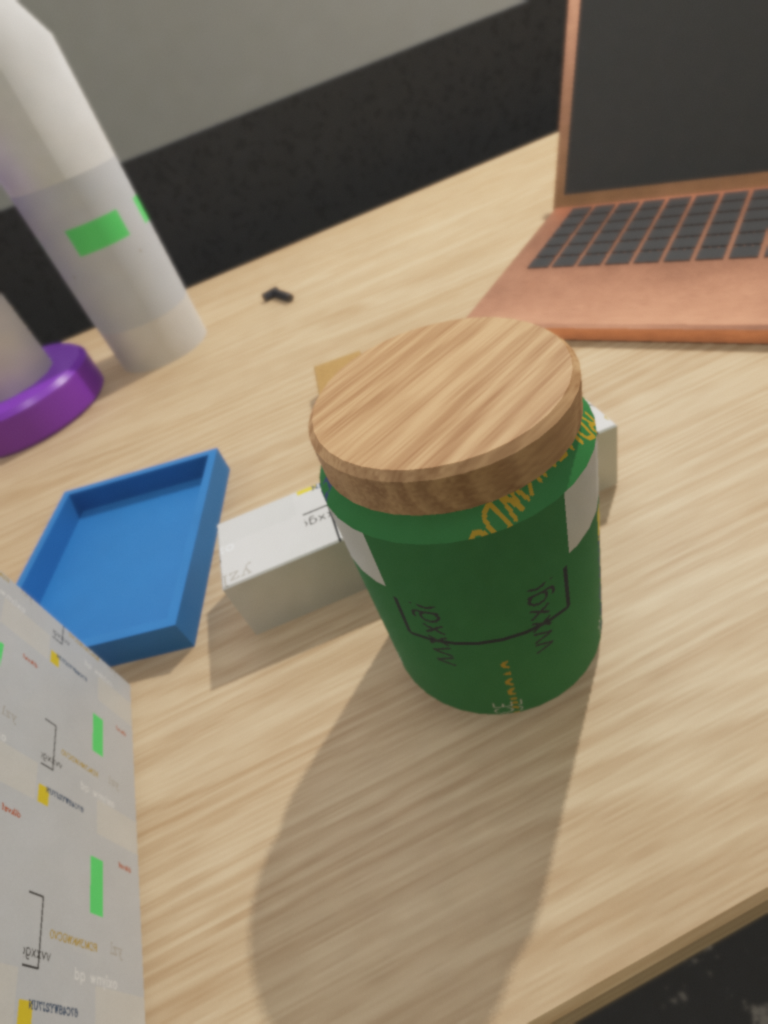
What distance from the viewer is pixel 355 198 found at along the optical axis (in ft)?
2.615

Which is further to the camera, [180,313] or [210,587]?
[180,313]

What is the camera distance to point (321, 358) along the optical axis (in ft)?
1.464

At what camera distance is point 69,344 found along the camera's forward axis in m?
0.533

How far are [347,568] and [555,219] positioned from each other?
1.300 feet

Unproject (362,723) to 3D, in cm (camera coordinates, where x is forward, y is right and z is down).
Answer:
(21.6, -0.8, 8.1)

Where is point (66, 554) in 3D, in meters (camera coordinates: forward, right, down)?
(0.345, -0.193, 0.026)

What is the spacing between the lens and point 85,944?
0.521 feet

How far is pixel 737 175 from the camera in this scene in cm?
42.7

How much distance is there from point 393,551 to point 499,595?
3.2cm

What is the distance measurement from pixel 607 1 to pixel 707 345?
0.322 metres

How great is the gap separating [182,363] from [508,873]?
478 mm

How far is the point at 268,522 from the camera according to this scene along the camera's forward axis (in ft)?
0.857

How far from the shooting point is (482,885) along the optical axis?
0.169m

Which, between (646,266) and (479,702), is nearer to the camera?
(479,702)

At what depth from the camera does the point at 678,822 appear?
0.166 metres

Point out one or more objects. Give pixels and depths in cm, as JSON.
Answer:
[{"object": "tray", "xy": [132, 558], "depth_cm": 32.4}]
